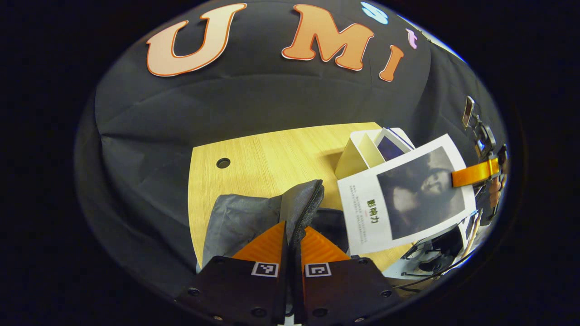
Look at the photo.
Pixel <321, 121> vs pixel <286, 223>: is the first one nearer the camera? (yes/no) No.
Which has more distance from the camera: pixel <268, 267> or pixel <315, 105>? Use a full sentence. Ranking pixel <315, 105> and pixel <268, 267> by depth, the farther comes out as pixel <315, 105>.
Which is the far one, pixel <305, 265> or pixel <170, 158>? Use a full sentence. Of pixel <305, 265> and pixel <170, 158>, the camera is farther from pixel <170, 158>.
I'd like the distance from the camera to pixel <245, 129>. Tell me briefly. The scene depth at pixel <245, 129> is 59.9 centimeters.
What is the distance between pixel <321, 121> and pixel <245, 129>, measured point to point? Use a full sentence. Taking depth into account, pixel <321, 121> and pixel <245, 129> are 39.4 centimeters apart.
